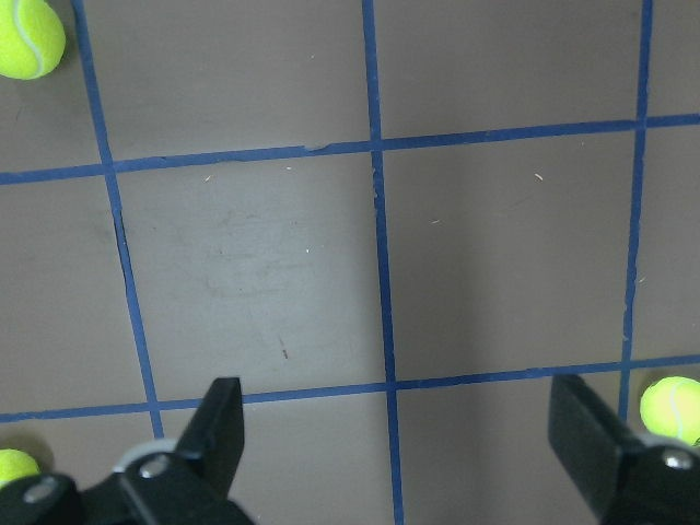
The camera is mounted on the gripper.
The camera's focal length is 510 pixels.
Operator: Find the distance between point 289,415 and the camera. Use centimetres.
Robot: 51.9 centimetres.
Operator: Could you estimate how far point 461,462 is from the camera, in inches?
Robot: Somewhere near 21.2 inches.
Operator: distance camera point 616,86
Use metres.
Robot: Roughly 0.448 metres from the viewpoint.
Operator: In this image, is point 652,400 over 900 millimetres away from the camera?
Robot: No
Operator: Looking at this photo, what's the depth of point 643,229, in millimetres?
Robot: That's 481 millimetres.
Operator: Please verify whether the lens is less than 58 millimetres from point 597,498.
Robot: No
